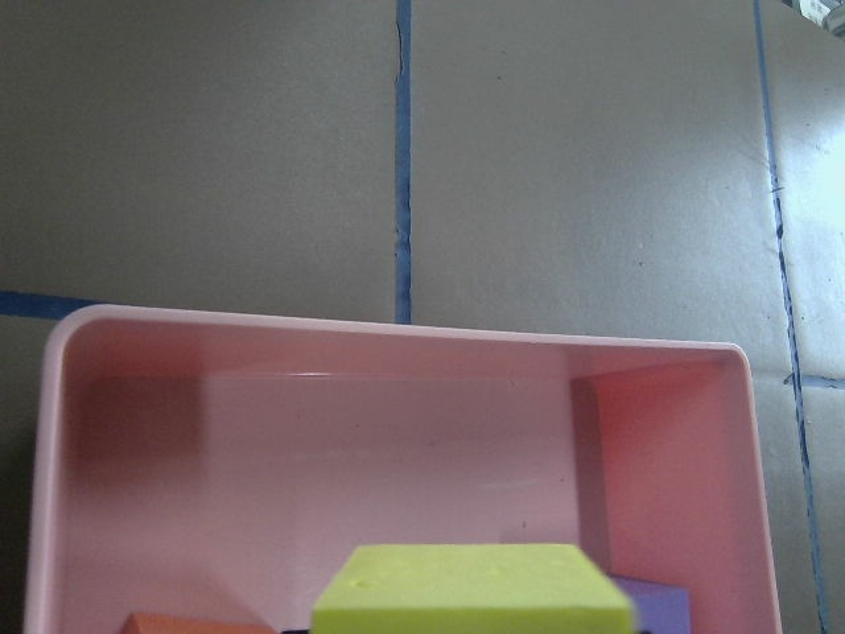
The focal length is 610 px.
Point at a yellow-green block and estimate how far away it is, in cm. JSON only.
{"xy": [491, 588], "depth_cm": 10.4}
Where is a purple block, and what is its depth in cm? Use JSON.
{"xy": [662, 604], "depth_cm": 32.7}
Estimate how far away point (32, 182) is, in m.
0.266
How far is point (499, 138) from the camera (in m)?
0.410
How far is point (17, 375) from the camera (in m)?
0.249
